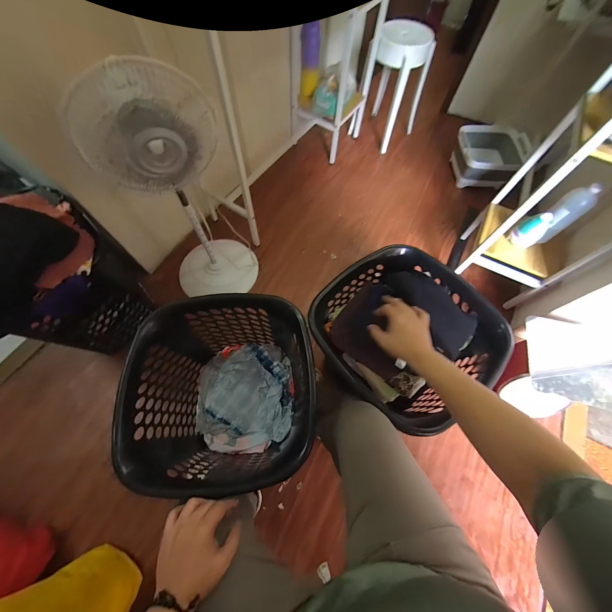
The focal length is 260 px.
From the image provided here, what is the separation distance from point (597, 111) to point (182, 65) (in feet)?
3.972

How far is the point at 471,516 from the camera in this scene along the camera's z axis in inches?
31.39

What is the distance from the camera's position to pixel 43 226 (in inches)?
23.71

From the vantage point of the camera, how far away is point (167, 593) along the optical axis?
1.114 feet

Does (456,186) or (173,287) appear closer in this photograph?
(173,287)

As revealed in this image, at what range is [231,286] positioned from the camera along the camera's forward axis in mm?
1133

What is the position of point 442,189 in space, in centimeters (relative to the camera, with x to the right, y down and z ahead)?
(73.1, -62.2, 137.7)

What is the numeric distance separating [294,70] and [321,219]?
71.2cm

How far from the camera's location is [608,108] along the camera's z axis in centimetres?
67.1

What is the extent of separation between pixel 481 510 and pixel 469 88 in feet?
7.137

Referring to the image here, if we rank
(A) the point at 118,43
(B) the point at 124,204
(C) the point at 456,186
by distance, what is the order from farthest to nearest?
(C) the point at 456,186, (B) the point at 124,204, (A) the point at 118,43

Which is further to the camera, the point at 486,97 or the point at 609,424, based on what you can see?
the point at 486,97

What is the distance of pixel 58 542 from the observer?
737 millimetres

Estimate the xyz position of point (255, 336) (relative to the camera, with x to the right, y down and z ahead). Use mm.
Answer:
(-157, 93, 792)

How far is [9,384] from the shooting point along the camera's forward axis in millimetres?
936

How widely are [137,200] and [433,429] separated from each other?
1155 millimetres

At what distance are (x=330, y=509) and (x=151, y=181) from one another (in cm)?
100.3

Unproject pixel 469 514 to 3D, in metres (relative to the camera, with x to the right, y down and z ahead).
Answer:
(0.508, 0.647, 0.798)

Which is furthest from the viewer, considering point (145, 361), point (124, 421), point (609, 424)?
point (609, 424)

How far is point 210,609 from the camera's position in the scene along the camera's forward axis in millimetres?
385

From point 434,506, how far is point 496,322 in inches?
17.17

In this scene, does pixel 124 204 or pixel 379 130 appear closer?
pixel 124 204

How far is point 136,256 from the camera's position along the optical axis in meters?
1.030
